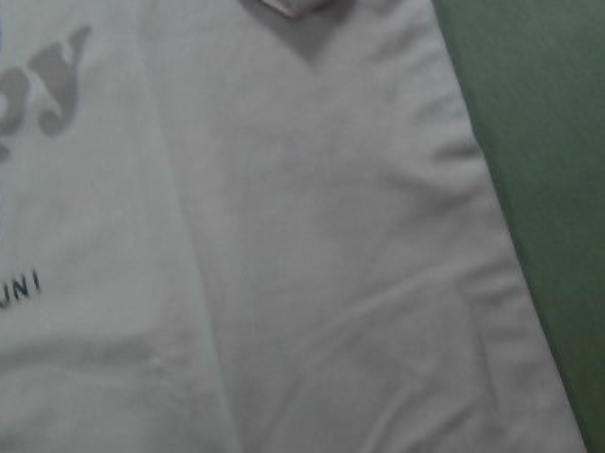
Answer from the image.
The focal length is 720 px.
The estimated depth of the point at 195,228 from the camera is 28 centimetres.
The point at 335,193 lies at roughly 26 centimetres from the camera.
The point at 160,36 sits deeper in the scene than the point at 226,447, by 5 centimetres.
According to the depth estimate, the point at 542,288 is 22 centimetres from the camera.
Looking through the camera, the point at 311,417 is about 25 centimetres away.
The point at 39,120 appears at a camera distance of 32 centimetres.
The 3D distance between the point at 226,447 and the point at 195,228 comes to 8 centimetres.
